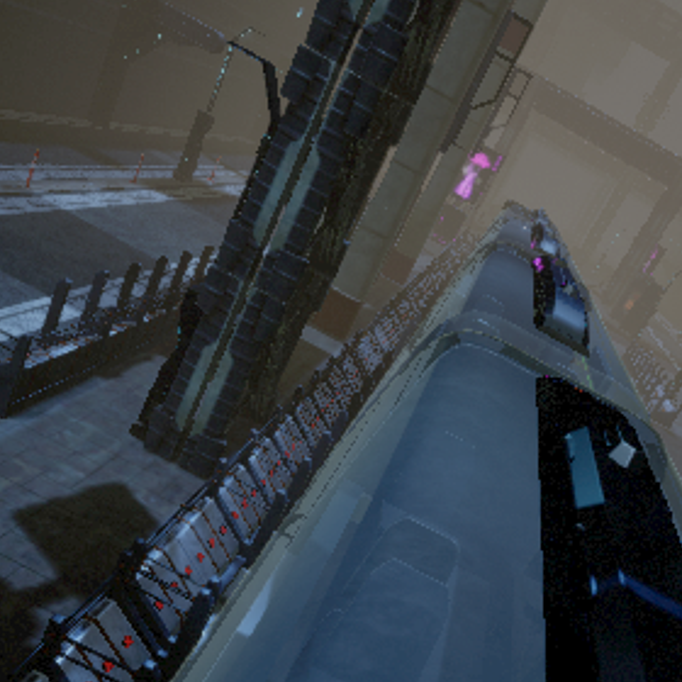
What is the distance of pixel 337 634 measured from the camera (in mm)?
3748

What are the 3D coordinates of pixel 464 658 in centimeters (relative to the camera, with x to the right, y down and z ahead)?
(86, 225, 516)

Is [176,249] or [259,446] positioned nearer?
[259,446]

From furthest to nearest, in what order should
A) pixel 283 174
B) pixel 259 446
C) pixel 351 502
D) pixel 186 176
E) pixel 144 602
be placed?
pixel 186 176 > pixel 259 446 > pixel 283 174 > pixel 144 602 > pixel 351 502

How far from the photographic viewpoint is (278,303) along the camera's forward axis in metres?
11.1

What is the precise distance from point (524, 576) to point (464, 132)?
25848 millimetres

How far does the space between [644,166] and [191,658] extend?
60.0 m

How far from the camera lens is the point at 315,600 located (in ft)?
24.0

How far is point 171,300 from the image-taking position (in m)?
15.4

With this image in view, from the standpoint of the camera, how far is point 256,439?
36.6ft

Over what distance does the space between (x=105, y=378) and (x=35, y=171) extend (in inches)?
437

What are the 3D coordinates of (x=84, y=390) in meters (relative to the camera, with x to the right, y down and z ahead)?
(-3.99, 0.91, 12.90)

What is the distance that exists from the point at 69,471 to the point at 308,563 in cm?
848

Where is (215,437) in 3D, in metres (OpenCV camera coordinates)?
(-1.81, 1.51, 11.74)

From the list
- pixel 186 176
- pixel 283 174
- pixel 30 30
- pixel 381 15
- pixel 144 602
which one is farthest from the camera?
pixel 186 176

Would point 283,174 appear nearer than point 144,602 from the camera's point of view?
No

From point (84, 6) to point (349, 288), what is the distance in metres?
14.8

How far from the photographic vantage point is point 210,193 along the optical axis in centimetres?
3043

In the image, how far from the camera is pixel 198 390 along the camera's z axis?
11.6 metres

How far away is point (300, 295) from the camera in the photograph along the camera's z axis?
44.9ft

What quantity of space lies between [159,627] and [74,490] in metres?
3.03

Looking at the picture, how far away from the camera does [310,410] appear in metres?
14.5
